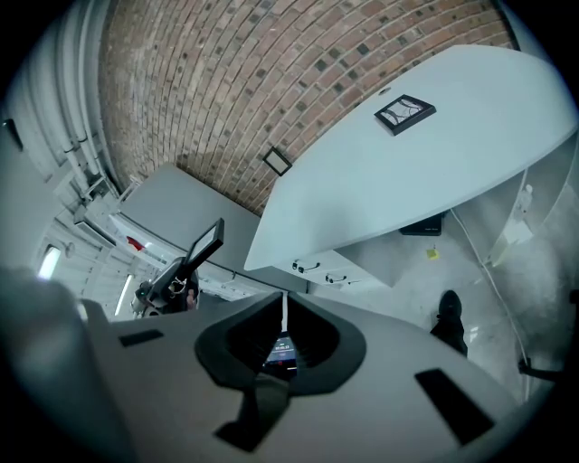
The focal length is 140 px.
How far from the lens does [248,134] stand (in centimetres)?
64.3

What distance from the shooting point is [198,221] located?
31.34 inches

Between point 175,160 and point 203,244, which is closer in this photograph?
point 203,244

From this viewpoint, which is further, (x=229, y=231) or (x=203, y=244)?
(x=229, y=231)

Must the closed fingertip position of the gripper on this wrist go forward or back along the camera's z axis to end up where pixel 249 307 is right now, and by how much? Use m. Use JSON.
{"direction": "back", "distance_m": 0.032}

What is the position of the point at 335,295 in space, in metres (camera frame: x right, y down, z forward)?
(0.350, 0.490, 0.910)

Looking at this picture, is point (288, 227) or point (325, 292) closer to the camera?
point (288, 227)

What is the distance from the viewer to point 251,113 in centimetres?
54.9

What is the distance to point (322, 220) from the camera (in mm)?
296

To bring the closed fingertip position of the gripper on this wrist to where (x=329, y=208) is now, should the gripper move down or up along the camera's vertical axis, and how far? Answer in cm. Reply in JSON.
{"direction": "up", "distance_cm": 9.7}

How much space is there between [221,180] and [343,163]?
0.915m

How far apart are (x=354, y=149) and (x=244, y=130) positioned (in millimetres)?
600

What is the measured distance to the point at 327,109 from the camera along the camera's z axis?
0.488 m

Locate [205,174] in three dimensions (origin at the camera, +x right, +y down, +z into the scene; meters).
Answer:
(-0.617, -0.411, 0.910)

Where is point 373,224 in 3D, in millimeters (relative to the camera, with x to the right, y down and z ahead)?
(131, -5, 188)

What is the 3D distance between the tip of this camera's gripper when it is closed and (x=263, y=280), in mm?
902

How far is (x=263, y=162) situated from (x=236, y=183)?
295mm

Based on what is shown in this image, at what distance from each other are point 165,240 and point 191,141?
63.8 cm

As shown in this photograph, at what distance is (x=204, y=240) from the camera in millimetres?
262

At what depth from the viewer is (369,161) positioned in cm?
25.2

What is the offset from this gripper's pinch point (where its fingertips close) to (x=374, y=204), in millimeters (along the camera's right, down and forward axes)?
(151, -91, 94)

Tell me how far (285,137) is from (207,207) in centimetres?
67.5

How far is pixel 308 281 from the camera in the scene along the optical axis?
118.2cm

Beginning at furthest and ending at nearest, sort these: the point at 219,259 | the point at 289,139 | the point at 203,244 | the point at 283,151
1. the point at 219,259
2. the point at 283,151
3. the point at 289,139
4. the point at 203,244

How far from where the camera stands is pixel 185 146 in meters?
0.720

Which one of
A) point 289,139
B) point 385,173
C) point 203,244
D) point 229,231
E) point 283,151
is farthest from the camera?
point 229,231

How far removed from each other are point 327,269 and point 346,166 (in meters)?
0.378
